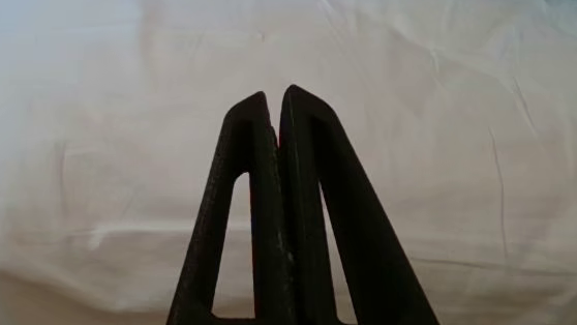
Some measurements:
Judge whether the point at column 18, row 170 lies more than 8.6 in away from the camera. Yes
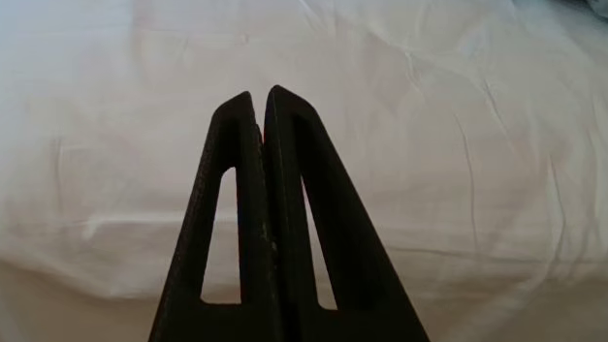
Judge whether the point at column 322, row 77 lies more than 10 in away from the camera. Yes
